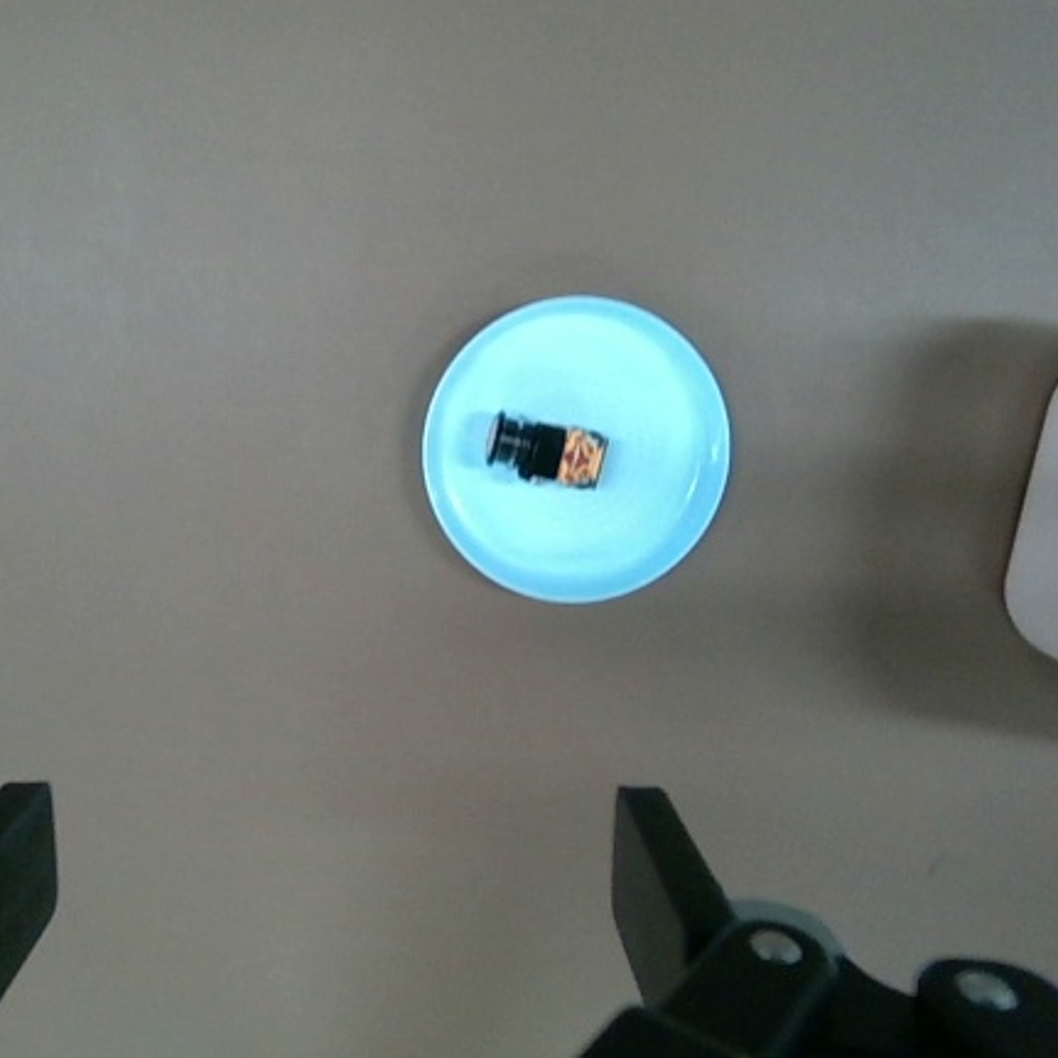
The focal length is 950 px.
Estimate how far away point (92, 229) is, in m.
0.585
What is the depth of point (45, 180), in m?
0.582
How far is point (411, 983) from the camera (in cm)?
64.0
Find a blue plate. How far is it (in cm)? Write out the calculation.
Position in the image: (600, 364)
Opposite edges: (467, 558), (686, 339)
Span in the image = √((686 - 467)² + (558 - 339)²) = 310 px
True span ≈ 18.6 cm
Depth = focal length · true span / span in the image = 950 · 18.6 / 310 = 57.0 cm
